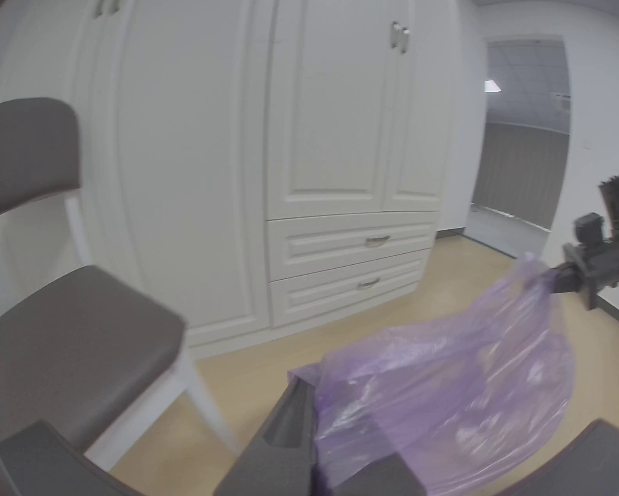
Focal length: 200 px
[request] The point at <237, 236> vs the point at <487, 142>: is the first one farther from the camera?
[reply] nope
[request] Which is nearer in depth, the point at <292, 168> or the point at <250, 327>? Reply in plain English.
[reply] The point at <292, 168> is the nearer one.
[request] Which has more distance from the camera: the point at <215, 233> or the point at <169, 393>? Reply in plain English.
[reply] It would be the point at <215, 233>.
